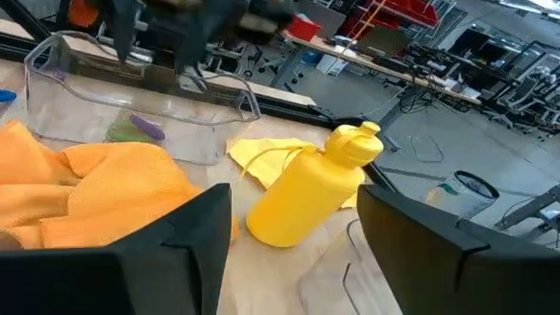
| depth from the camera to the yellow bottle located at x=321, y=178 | 12 inches |
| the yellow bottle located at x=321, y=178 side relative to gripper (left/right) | right |
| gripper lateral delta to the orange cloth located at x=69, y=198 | 8 inches left |
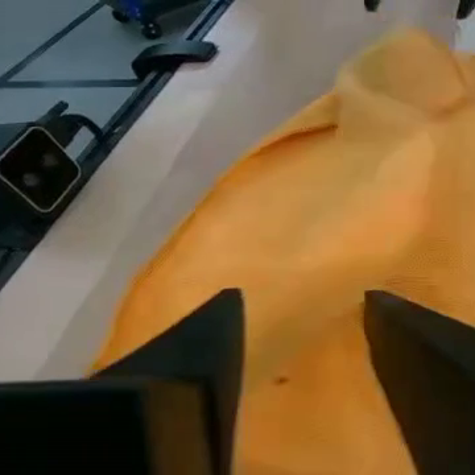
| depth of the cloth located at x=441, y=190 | 7 inches |
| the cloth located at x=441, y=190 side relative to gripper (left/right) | right |
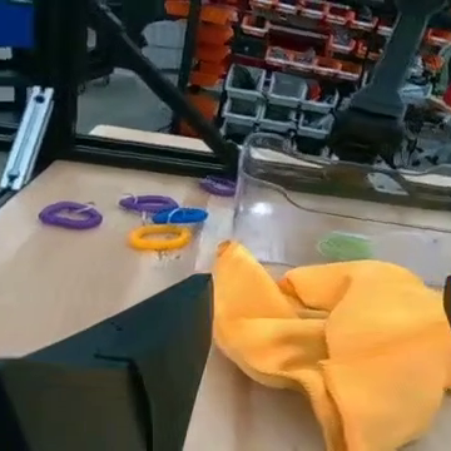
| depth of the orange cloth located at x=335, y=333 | 12 inches |
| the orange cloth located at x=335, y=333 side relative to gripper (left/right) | right |
